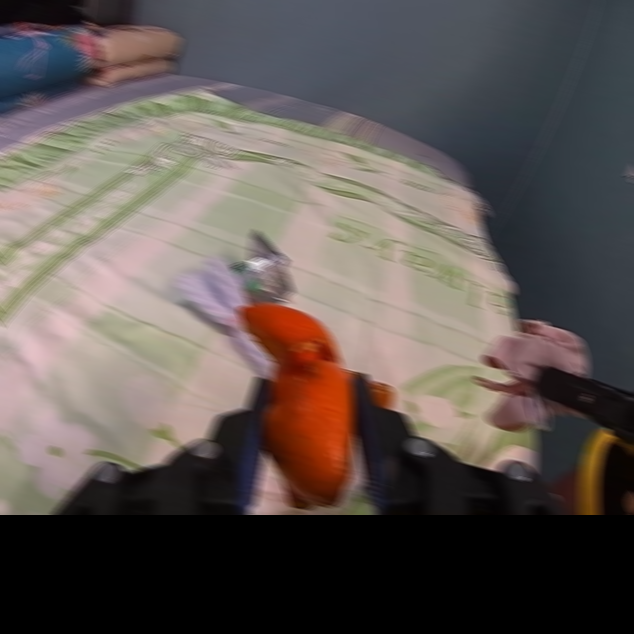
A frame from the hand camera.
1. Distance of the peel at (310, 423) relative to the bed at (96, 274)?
around 34.0 cm
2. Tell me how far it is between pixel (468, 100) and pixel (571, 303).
around 109.4 cm
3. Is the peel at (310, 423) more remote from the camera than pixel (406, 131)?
no
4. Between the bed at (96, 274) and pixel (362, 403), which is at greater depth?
the bed at (96, 274)
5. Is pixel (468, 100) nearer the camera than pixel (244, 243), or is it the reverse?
pixel (244, 243)
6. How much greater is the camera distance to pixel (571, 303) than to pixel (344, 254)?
around 28.6 cm
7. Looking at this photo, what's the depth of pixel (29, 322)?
around 23.0 cm
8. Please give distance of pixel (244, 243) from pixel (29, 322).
around 28.8 cm
